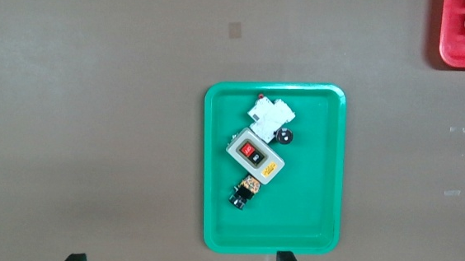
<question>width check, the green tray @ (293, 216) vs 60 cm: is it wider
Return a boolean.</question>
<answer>False</answer>
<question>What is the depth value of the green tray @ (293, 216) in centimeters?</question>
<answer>In camera coordinates, the green tray @ (293, 216) has a depth of 63.5 cm.</answer>
